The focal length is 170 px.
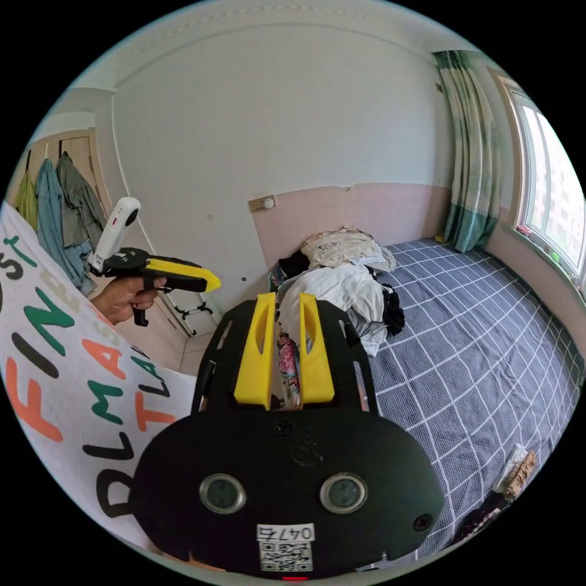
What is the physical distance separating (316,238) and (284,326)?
80.3cm

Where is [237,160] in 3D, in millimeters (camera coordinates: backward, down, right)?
(-907, -917, -390)

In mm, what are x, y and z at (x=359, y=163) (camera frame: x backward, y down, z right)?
(-1014, -1004, 489)

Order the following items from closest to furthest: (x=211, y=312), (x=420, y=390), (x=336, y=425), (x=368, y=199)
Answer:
(x=336, y=425) < (x=420, y=390) < (x=368, y=199) < (x=211, y=312)

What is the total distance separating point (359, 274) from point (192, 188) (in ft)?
4.23

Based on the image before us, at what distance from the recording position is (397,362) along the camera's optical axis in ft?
2.08

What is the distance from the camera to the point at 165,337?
1386 millimetres

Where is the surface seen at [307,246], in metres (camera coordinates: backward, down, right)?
(-1.324, -0.397, 0.103)

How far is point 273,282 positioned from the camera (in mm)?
1326

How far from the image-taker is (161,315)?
55.11 inches

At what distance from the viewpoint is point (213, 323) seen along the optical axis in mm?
1723

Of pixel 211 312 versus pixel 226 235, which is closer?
pixel 226 235

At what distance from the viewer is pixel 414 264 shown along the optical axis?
45.72 inches

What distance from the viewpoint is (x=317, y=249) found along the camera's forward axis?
123.1cm

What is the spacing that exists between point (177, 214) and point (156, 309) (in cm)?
92.7

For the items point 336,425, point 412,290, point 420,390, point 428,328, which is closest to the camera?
point 336,425

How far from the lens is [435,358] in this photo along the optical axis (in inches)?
23.14

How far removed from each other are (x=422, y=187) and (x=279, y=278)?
1599 millimetres

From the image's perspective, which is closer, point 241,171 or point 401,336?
point 401,336

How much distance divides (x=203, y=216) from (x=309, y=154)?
0.90m

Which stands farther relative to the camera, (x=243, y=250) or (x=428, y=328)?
(x=243, y=250)

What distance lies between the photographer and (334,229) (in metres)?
1.34

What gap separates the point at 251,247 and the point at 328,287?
0.79 metres
